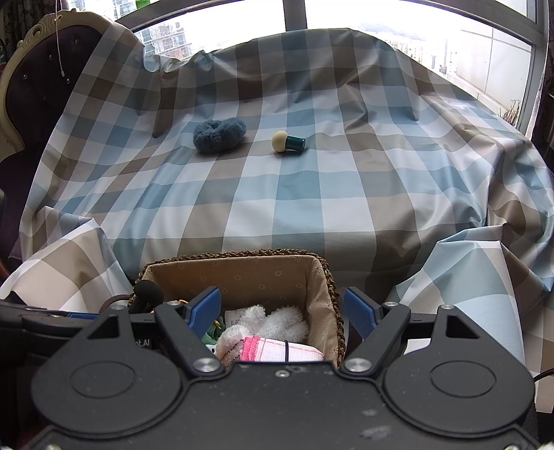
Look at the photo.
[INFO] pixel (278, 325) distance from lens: 0.279 metres
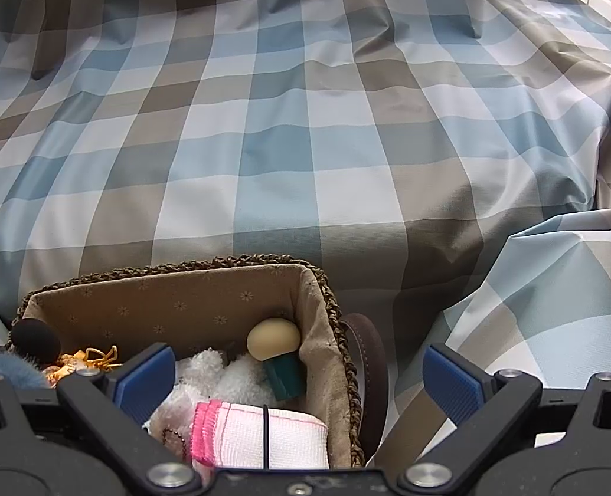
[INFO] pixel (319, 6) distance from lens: 0.555 metres
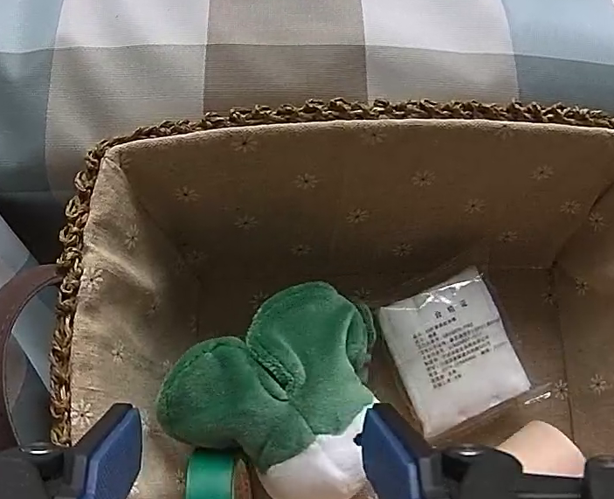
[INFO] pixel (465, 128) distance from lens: 0.233 metres
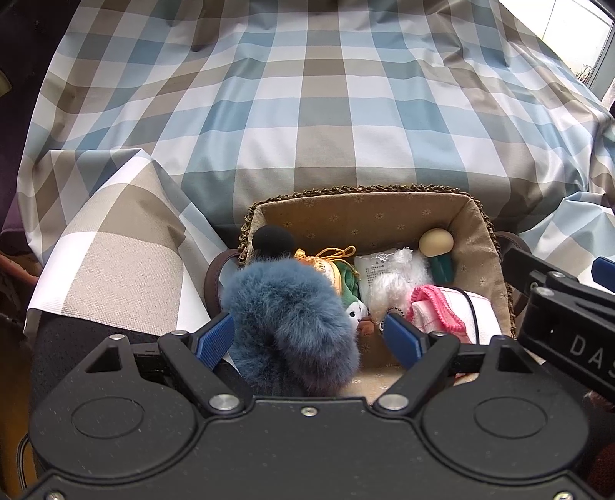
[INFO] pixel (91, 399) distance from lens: 0.048 metres
